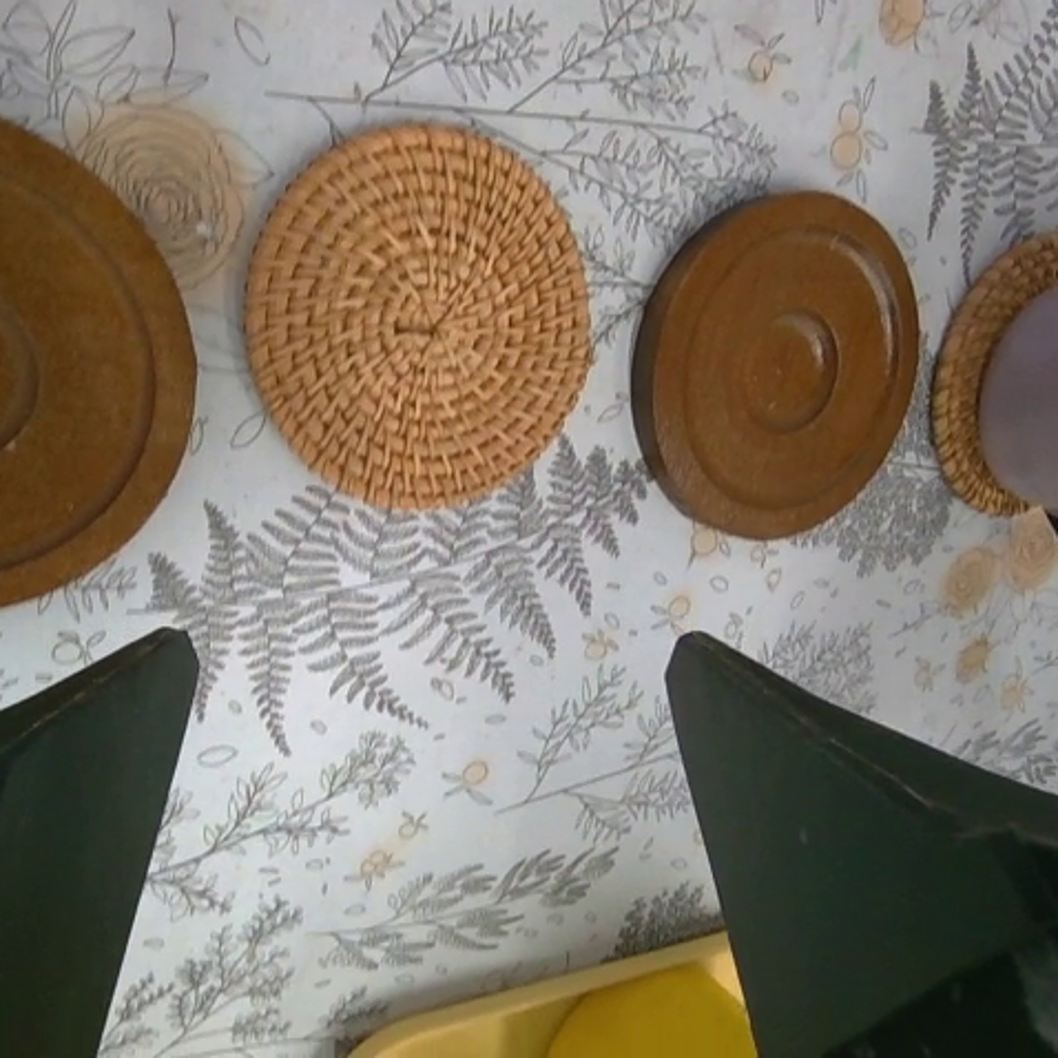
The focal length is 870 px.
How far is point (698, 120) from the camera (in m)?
0.249
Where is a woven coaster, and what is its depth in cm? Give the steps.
Pixel: (417, 322)
Endpoints: (418, 127), (418, 507)
Size in the image = 507 - 127 = 380 px
Physical size ≈ 9.7 cm
Distance from the camera = focal length · physical size / size in the image = 870 · 9.7 / 380 = 22.2 cm
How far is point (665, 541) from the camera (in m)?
0.283
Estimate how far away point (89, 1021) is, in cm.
10.7
